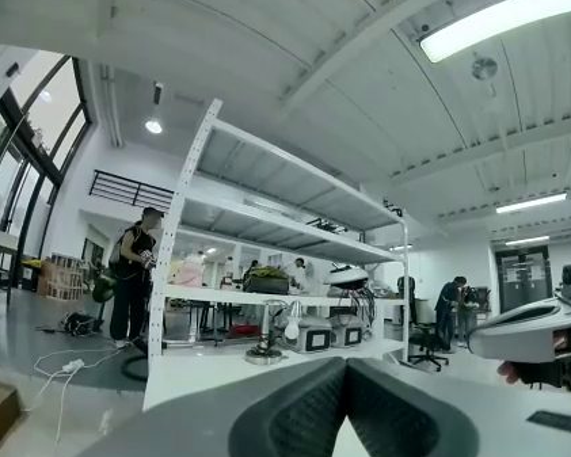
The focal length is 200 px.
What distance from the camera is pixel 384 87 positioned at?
5.187 feet

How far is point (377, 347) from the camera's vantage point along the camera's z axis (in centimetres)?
137.2

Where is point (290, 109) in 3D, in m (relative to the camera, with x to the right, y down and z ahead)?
(0.008, -1.123, 1.849)

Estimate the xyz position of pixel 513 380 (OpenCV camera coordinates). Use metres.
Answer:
(0.204, 0.143, 0.082)

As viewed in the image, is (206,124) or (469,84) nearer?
(206,124)

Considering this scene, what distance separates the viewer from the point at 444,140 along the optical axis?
1.901 m

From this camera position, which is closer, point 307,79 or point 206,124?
point 206,124

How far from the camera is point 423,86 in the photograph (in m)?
1.415

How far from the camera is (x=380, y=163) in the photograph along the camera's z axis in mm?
2625

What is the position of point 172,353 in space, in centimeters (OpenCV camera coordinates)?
(-62.2, 61.9, 94.7)

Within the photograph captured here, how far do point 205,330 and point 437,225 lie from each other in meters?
5.087

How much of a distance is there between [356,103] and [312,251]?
5.055 ft

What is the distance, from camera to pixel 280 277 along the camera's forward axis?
55.37 inches

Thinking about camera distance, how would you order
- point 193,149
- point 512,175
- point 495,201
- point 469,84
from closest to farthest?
point 193,149 < point 469,84 < point 512,175 < point 495,201

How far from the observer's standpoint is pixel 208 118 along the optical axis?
1025 mm

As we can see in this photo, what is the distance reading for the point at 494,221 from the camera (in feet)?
10.760

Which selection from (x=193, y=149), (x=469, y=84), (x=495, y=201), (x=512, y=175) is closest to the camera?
(x=193, y=149)

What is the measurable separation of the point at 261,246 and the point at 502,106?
7.694 ft

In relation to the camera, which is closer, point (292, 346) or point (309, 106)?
point (292, 346)

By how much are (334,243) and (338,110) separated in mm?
1490

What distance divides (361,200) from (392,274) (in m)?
4.065

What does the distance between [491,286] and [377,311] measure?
3759mm

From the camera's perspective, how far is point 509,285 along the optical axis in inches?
125.82
